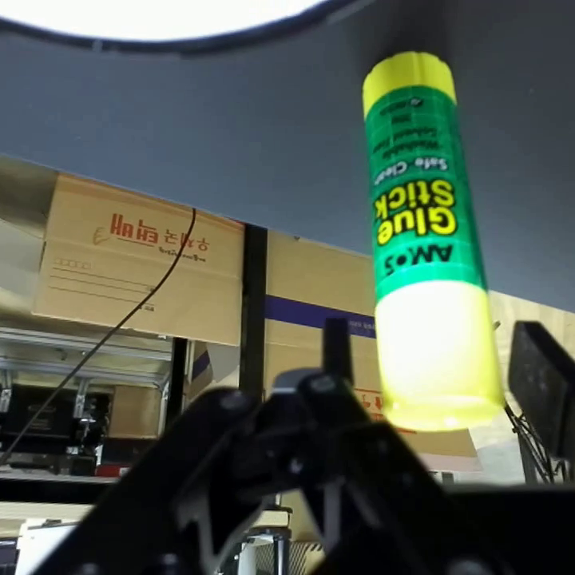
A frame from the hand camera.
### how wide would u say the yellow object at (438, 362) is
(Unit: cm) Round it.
3

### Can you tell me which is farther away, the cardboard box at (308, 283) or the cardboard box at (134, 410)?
cardboard box at (134, 410)

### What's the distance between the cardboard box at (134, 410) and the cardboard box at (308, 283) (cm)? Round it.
189

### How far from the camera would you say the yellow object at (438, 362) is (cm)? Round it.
15

